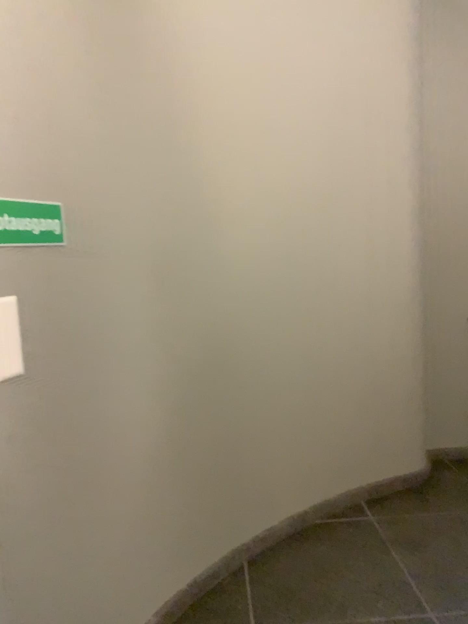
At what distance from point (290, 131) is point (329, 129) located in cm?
26

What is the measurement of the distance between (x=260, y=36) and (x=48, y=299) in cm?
155

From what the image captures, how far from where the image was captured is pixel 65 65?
153cm

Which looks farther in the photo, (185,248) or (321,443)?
(321,443)

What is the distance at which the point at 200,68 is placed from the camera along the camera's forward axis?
2.08m

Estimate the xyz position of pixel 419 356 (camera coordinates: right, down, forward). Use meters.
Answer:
(1.09, 0.30, 3.06)

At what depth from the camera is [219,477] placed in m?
2.29

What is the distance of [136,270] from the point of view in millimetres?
1833

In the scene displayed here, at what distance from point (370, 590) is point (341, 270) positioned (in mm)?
1464

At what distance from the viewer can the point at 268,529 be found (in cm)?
250

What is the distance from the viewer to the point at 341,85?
262cm

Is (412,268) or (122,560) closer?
(122,560)

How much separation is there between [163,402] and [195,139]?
3.40 ft

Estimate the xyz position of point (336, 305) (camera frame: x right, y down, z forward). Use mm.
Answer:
(538, -2, 2727)

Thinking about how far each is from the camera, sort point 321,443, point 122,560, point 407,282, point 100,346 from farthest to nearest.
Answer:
point 407,282
point 321,443
point 122,560
point 100,346

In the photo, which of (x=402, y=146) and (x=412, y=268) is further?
(x=412, y=268)

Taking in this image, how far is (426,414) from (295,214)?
149cm

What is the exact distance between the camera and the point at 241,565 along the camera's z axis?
227 centimetres

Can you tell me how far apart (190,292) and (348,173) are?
1170 mm

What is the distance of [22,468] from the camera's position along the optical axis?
1.39 meters

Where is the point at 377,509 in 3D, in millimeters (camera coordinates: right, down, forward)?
(766, 1080, 2773)

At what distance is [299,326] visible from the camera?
2.59 m

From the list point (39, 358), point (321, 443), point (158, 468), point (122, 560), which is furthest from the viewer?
point (321, 443)
